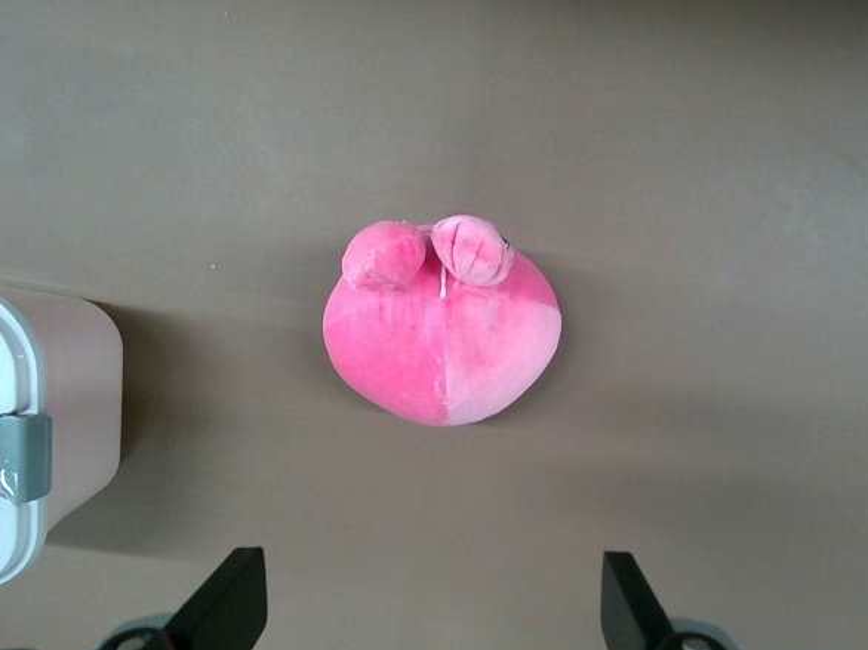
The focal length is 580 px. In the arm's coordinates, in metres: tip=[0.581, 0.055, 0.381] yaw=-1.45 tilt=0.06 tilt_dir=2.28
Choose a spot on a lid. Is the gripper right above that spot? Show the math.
Lid: at (24, 425)
Going straight down, the gripper lands at: (476, 386)
Offset right in the image ≈ -0.315 m
Offset up in the image ≈ -0.019 m
Image right, in the arm's axes = (cos(yaw), sin(yaw)) = (cos(-1.45), sin(-1.45)) = (0.121, -0.993)
Image up, in the arm's axes = (-sin(yaw), cos(yaw)) = (0.993, 0.121)
Move = offset right × image right + offset up × image up = -0.315 × (0.121, -0.993) + (-0.019) × (0.993, 0.121) = (-0.057, 0.310) m
New position = tip + move = (0.581, 0.055) + (-0.057, 0.310) = (0.524, 0.365) m
Length of the move = √((-0.057)² + 0.310²) = 0.315 m
Lined up (within 0.02 m)? 0.315 ≥ 0.02, so no
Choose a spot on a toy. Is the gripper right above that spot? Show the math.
Toy: at (442, 322)
Going straight down, the gripper lands at: (476, 386)
Offset right in the image ≈ -0.022 m
Offset up in the image ≈ 0.049 m
Image right, in the arm's axes = (cos(yaw), sin(yaw)) = (cos(-1.45), sin(-1.45)) = (0.121, -0.993)
Image up, in the arm's axes = (-sin(yaw), cos(yaw)) = (0.993, 0.121)
Move = offset right × image right + offset up × image up = -0.022 × (0.121, -0.993) + 0.049 × (0.993, 0.121) = (0.046, 0.028) m
New position = tip + move = (0.581, 0.055) + (0.046, 0.028) = (0.627, 0.083) m
Length of the move = √(0.046² + 0.028²) = 0.054 m
Lined up (within 0.02 m)? 0.054 ≥ 0.02, so no
